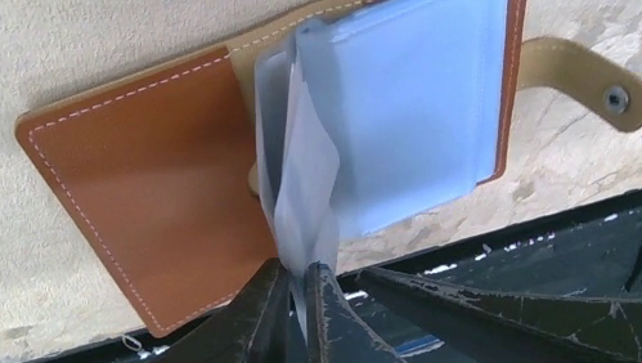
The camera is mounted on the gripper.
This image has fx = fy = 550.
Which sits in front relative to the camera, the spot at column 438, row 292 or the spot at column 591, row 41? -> The spot at column 438, row 292.
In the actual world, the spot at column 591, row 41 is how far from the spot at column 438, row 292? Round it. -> Around 13 cm.
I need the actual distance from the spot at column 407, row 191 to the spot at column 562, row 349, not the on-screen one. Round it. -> Around 9 cm.
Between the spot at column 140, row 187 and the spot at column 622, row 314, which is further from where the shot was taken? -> The spot at column 140, row 187.
